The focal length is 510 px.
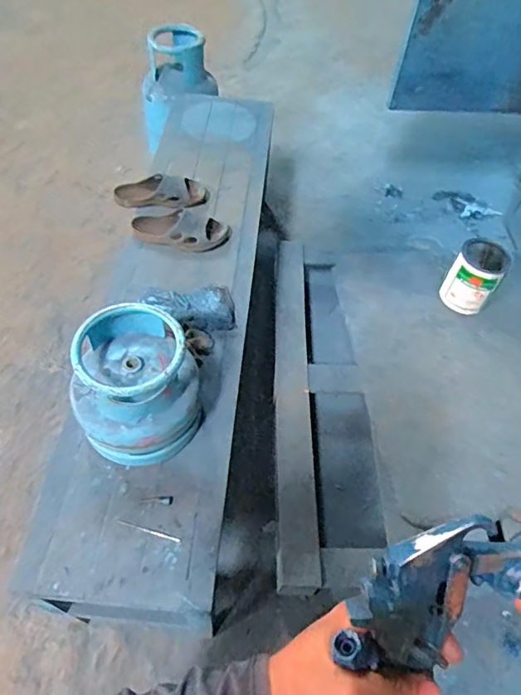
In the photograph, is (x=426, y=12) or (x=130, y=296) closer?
(x=130, y=296)

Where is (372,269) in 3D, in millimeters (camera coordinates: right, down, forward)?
(412, -287, 1858)

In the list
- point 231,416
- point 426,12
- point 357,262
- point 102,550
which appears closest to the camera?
point 102,550

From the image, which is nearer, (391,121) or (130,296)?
(130,296)

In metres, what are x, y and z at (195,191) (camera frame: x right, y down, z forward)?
(-0.199, -0.475, 1.551)

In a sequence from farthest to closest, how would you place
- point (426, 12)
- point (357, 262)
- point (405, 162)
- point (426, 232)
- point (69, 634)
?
point (405, 162)
point (426, 232)
point (357, 262)
point (426, 12)
point (69, 634)

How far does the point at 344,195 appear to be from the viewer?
2228 millimetres

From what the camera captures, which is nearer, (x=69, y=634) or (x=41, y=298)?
(x=69, y=634)

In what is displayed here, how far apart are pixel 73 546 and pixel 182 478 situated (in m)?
0.24

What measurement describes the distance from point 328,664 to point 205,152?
1.69m

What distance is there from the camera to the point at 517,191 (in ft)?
6.95

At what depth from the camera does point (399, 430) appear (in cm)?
147.5

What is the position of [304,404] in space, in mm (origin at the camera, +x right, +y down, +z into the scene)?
(132, 172, 1533)

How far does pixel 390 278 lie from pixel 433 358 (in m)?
0.38

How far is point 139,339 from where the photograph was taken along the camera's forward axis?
1034 mm

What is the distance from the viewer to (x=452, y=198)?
87.77 inches

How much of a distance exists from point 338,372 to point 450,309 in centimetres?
46.6

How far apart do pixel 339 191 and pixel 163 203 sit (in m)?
0.99

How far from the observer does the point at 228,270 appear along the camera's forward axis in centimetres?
138.4

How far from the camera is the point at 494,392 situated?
58.34 inches

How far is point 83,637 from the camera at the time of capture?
127.3 cm

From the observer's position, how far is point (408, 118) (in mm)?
2228

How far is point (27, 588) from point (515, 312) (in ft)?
5.21
